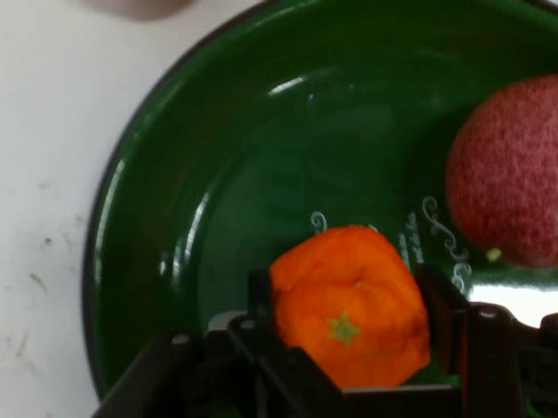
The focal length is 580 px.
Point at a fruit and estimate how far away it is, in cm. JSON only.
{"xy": [501, 178], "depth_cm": 17.3}
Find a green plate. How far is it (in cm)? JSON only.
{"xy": [311, 117], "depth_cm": 22.7}
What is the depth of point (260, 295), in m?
0.170
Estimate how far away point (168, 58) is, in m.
0.242
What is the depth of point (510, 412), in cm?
10.0
